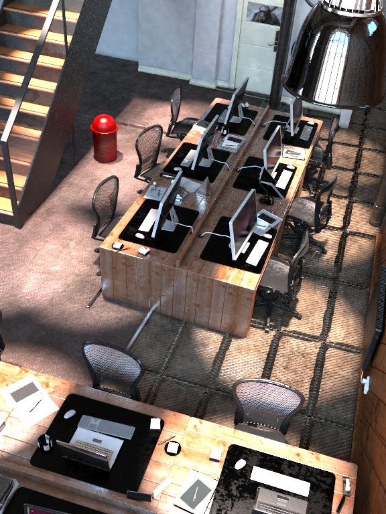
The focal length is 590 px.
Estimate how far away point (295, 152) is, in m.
8.218
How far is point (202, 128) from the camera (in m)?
8.596
